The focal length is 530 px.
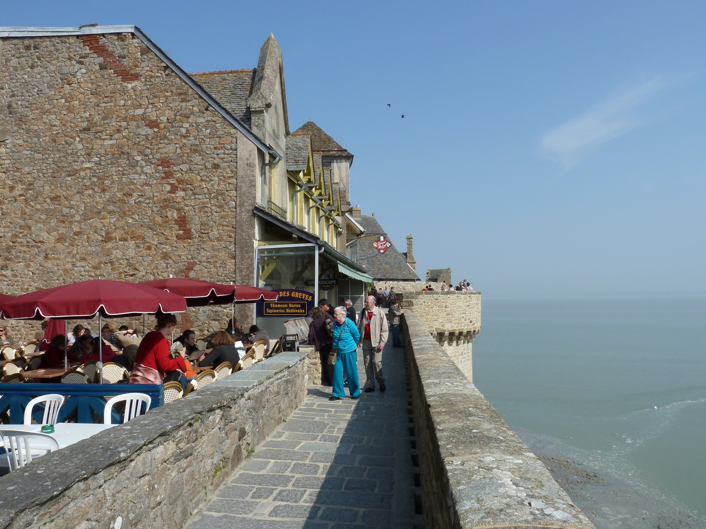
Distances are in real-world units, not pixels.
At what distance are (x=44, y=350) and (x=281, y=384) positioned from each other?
22.0 feet

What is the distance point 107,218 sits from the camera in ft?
45.8

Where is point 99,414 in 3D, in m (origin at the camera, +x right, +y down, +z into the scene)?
(-2.67, 1.58, 5.53)

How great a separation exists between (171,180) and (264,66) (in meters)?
4.46

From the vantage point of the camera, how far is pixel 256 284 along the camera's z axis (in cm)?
1345

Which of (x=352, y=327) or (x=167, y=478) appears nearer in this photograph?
(x=167, y=478)

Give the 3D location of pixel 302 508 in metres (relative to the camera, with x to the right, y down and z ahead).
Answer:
(-0.40, 1.94, 4.18)

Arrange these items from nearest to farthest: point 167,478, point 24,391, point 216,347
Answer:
point 167,478 → point 24,391 → point 216,347

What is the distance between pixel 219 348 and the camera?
26.2 ft

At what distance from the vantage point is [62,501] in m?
2.37

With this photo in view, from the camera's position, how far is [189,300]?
34.9 feet

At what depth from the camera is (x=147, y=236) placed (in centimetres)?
1376

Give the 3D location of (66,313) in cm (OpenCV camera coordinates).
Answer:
(-343, 58, 632)

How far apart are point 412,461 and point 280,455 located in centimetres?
136

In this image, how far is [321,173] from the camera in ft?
70.0

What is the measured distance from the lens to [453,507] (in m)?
2.09

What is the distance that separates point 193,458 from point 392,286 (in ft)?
118

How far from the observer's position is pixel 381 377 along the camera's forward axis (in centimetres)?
933

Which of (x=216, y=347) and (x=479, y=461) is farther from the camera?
(x=216, y=347)

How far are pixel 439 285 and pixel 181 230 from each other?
32.2 m

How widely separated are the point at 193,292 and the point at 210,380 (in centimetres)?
305

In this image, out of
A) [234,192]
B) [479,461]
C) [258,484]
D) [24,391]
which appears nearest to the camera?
[479,461]

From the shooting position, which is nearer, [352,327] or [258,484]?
[258,484]
